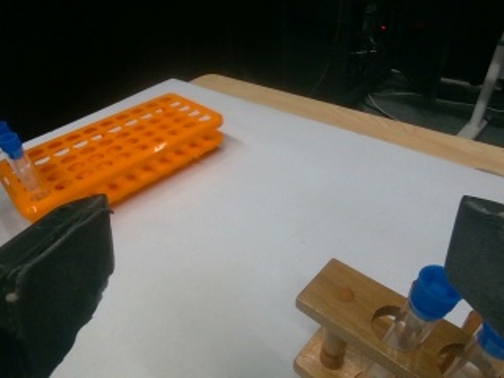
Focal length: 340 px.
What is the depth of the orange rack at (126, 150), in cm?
36.4
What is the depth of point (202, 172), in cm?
41.9
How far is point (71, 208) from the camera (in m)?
0.08
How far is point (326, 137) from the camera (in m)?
0.46
